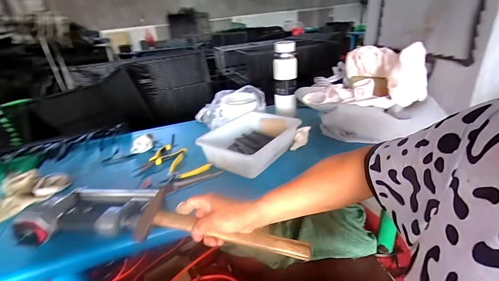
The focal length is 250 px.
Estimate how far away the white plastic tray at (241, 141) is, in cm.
74.6
